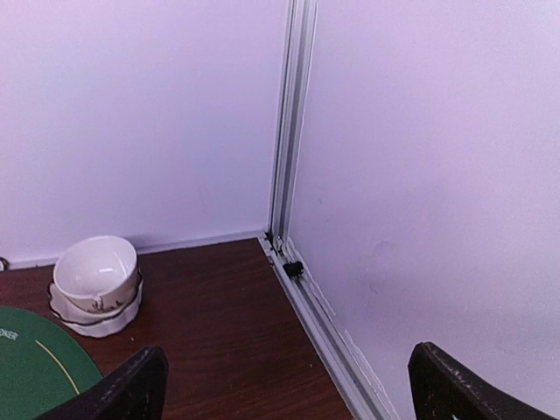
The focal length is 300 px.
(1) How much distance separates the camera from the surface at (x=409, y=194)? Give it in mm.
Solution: I'd say 259 mm.
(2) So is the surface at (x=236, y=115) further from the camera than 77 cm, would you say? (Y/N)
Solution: N
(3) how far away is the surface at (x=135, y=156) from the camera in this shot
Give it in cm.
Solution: Estimated at 39.5 cm.
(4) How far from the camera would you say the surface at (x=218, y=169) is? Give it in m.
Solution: The depth is 0.459 m.
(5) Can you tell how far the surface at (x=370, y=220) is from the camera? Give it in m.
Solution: Around 0.319 m.
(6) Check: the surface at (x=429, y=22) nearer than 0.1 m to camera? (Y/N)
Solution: N
